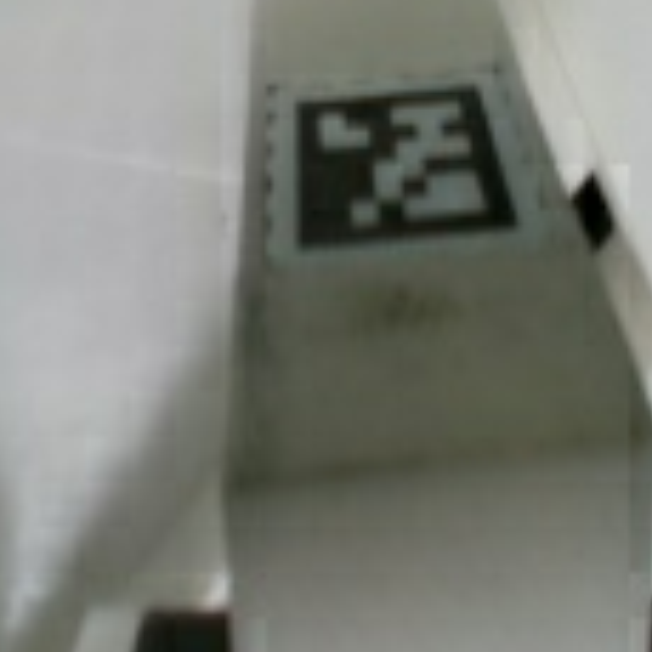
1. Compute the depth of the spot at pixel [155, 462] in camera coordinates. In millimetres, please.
171 millimeters
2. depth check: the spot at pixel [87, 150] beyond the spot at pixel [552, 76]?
yes
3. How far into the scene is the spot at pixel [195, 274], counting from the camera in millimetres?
163 millimeters
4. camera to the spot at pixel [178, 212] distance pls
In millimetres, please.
160 millimeters
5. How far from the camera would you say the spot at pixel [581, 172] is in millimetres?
133 millimeters
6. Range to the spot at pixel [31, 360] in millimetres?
166 millimeters
